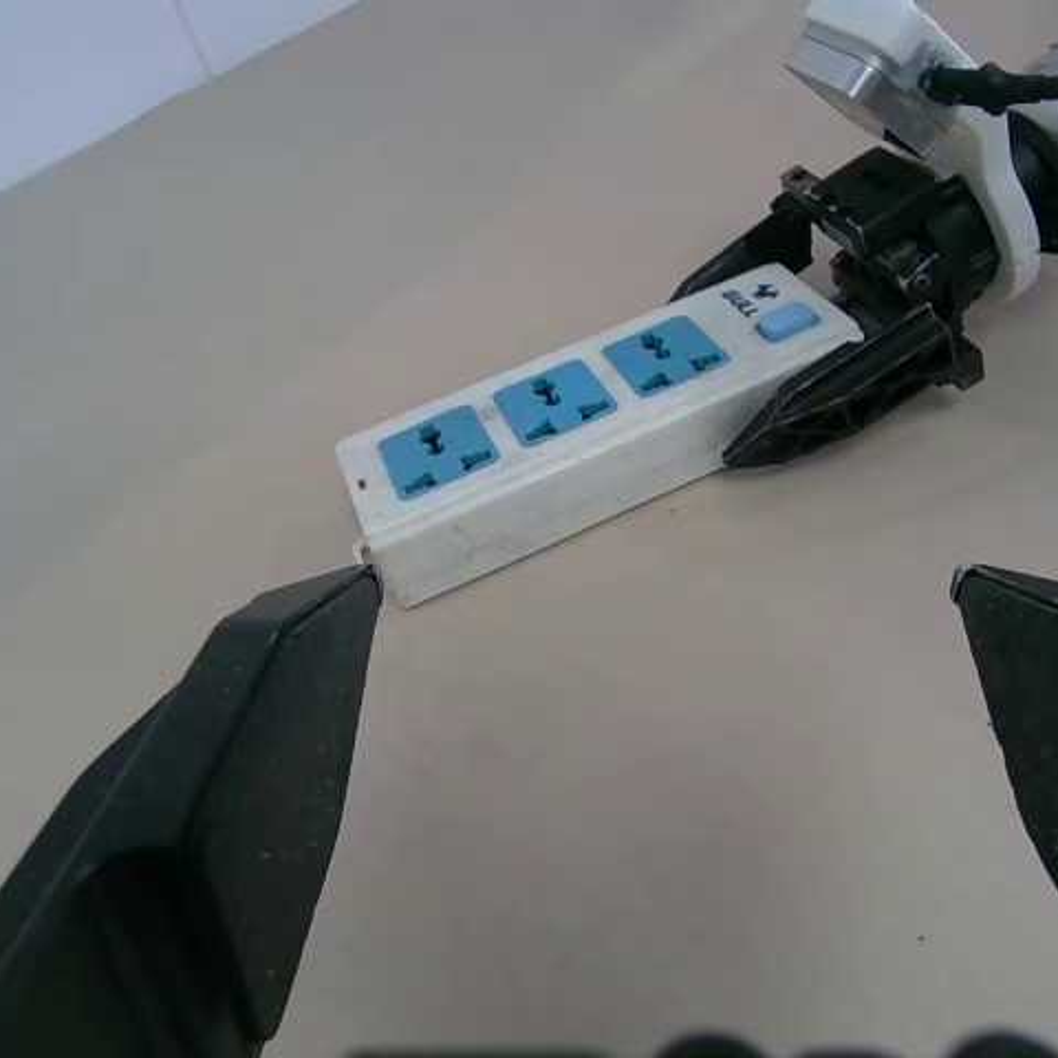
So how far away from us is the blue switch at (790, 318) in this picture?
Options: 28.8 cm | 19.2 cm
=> 28.8 cm
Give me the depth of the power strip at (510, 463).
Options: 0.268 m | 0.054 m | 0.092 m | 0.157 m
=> 0.268 m
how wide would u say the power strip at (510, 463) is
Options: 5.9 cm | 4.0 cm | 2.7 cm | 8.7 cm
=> 5.9 cm
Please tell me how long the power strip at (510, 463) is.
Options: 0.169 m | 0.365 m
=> 0.169 m
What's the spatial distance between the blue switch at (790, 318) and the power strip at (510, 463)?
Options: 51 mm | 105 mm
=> 105 mm
